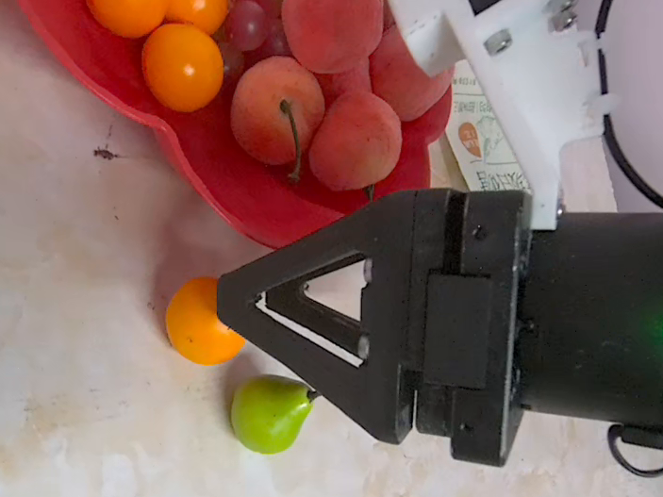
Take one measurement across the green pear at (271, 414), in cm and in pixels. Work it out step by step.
True size ≈ 3.0 cm
Edges: (233, 394), (301, 430)
Apparent size = √((301 - 233)² + (430 - 394)²) = 77 px
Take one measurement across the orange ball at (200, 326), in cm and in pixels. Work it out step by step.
True size ≈ 3.1 cm
Edges: (182, 286), (218, 365)
Apparent size = √((218 - 182)² + (365 - 286)²) = 87 px
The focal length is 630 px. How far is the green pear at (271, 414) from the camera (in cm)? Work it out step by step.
Depth = focal length × true size / apparent size = 630 × 3.0 / 77 = 24.5 cm
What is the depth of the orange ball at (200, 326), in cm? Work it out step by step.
Depth = focal length × true size / apparent size = 630 × 3.1 / 87 = 22.4 cm
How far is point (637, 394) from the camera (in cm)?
16.6
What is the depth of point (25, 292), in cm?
22.0
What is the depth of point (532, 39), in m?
0.18
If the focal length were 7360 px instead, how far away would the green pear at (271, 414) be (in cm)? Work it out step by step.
Depth = focal length × true size / apparent size = 7360 × 3.0 / 77 = 286.8 cm
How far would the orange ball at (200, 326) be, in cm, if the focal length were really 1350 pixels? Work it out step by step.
Depth = focal length × true size / apparent size = 1350 × 3.1 / 87 = 48.1 cm
